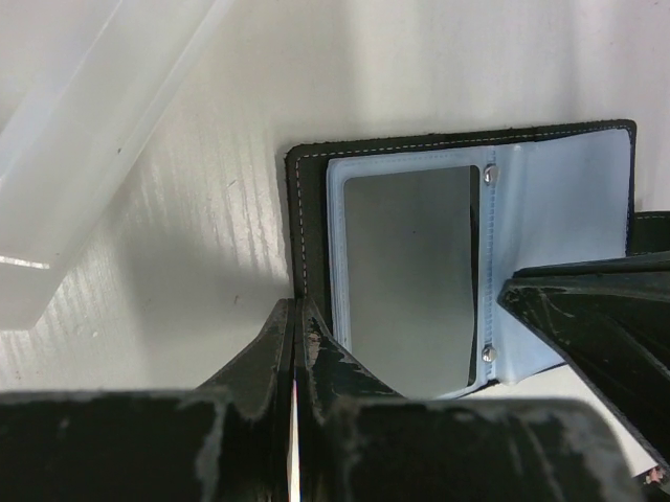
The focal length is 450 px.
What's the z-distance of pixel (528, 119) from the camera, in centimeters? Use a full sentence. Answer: Pixel (528, 119) sits 17.9 cm from the camera.
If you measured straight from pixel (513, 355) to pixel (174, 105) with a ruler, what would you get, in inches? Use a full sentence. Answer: The distance from pixel (513, 355) to pixel (174, 105) is 6.3 in.
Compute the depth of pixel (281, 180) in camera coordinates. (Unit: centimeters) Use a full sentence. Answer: In camera coordinates, pixel (281, 180) has a depth of 14.3 cm.
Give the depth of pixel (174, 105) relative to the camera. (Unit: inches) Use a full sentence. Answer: Pixel (174, 105) appears at a camera distance of 4.9 in.
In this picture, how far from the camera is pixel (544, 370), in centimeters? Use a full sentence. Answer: Pixel (544, 370) has a depth from the camera of 20.8 cm.
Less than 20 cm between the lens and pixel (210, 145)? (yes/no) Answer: yes
